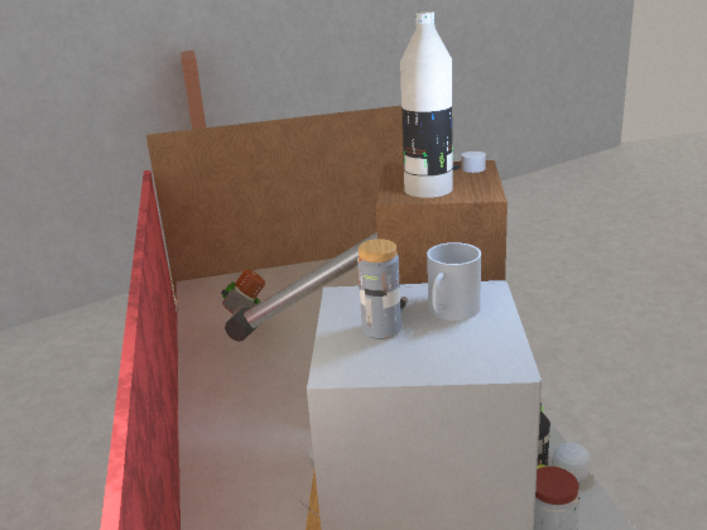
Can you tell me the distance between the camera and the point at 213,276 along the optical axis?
2270mm

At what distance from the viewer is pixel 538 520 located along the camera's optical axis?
119.5 cm

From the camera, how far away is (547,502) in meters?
1.174

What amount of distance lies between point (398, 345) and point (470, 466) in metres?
0.203

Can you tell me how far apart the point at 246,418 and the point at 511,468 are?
2.345ft

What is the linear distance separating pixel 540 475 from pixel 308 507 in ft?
1.388

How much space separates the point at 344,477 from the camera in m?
1.075

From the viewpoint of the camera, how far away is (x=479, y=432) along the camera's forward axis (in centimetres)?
103.1

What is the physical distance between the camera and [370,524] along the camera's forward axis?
43.78 inches

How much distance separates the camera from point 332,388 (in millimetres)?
1010

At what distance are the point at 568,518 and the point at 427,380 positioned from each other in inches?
15.24

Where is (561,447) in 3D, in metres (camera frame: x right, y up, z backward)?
(0.385, -0.339, -1.354)

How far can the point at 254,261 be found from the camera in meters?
2.286

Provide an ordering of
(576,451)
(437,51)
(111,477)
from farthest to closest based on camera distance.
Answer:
(576,451) > (437,51) > (111,477)

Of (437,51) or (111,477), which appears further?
(437,51)

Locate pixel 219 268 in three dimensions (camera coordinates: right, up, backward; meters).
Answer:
(-0.421, -0.010, -2.268)
